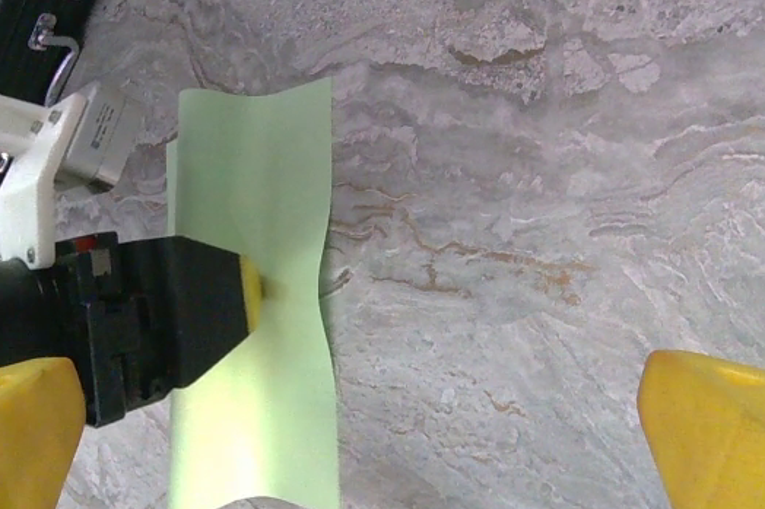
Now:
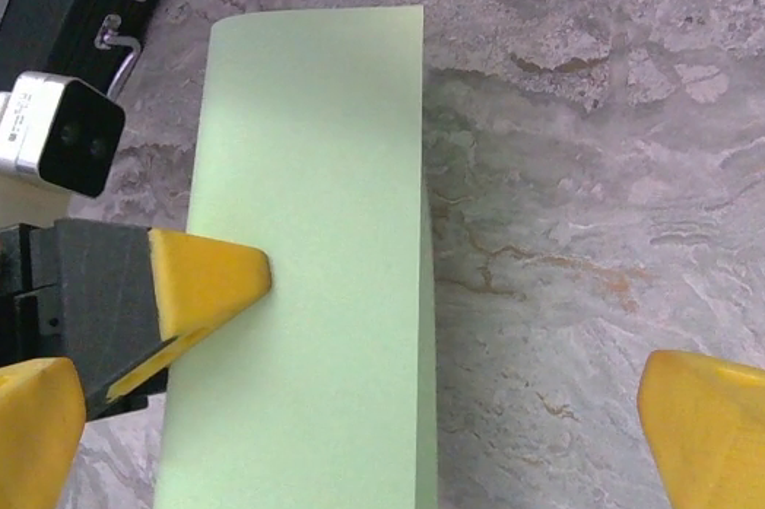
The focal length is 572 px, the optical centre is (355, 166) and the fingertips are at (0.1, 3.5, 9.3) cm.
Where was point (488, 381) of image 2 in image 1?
[436, 380]
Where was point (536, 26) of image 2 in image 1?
[473, 18]
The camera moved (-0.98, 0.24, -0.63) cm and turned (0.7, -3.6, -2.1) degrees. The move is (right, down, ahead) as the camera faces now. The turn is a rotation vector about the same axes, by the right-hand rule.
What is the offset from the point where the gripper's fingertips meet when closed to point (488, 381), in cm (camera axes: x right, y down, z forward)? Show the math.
In image 1: (436, 380)
Lens distortion: small
Without the rotation = (436, 380) rotated by (-0.7, 3.6, 2.1) degrees = (465, 394)
Shift in x = 465 − 488 = -23 px
Pixels from centre = 465 − 355 = 110 px
Depth = (focal length × move right − pixels from centre × move ahead) ÷ shift = (572 × (-0.98) − 110 × (-0.63)) ÷ (-23) = (-560.56 − (-69.3)) ÷ (-23) = -491.26 ÷ (-23) = 21.4 cm
Right of the camera = (x − centre x) × depth ÷ focal length = (488 − 355) × 21.4 ÷ 572 = 5.0 cm
Down from the camera = (y − centre y) × depth ÷ focal length = (381 − 166) × 21.4 ÷ 572 = 8.0 cm
From the fingertips = (right, down, depth) − fingertips = (5.0, 8.0, 21.4) − (0.1, 3.5, 9.3) = (4.9, 4.5, 12.1) cm
Is that point where the fingertips would close? no
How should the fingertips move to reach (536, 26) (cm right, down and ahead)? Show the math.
In image 1: (473, 18)
Lens distortion: small
Without the rotation = (473, 18) rotated by (-0.7, 3.6, 2.1) degrees = (516, 28)
Shift in x = 516 − 536 = -20 px
Pixels from centre = 516 − 355 = 161 px
Depth = (focal length × move right − pixels from centre × move ahead) ÷ shift = (572 × (-0.98) − 161 × (-0.63)) ÷ (-20) = (-560.56 − (-101.43)) ÷ (-20) = -459.13 ÷ (-20) = 23.0 cm
Right of the camera = (x − centre x) × depth ÷ focal length = (536 − 355) × 23.0 ÷ 572 = 7.3 cm
Down from the camera = (y − centre y) × depth ÷ focal length = (26 − 166) × 23.0 ÷ 572 = -5.6 cm
From the fingertips = (right, down, depth) − fingertips = (7.3, -5.6, 23.0) − (0.1, 3.5, 9.3) = (7.2, -9.1, 13.7) cm
Is that point where the fingertips would close? no
